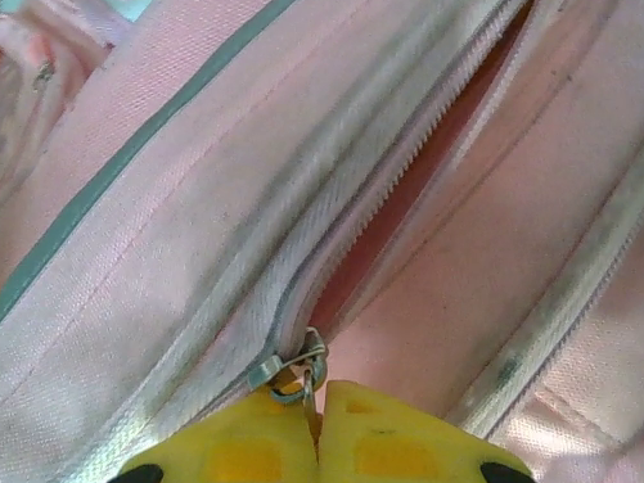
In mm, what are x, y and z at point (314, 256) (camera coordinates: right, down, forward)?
(-2, 3, 96)

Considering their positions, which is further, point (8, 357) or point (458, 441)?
point (8, 357)

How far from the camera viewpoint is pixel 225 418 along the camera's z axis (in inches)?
3.00

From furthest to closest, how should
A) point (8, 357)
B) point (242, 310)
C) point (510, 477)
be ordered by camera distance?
point (8, 357) > point (242, 310) > point (510, 477)

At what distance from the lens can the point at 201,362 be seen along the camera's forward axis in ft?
0.318

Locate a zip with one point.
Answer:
[436,147]

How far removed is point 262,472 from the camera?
0.070 meters

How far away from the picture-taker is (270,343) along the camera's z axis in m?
0.094

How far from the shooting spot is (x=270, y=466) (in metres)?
0.070

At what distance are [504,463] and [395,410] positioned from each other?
0.018 metres

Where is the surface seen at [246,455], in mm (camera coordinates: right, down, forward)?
(-11, 30, 72)

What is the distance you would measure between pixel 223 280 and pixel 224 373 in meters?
0.017

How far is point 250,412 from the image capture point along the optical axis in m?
0.078

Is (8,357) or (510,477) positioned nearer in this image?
(510,477)

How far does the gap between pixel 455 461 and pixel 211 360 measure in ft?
0.163

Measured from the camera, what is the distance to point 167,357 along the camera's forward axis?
9.6 cm

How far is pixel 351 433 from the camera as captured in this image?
72 mm
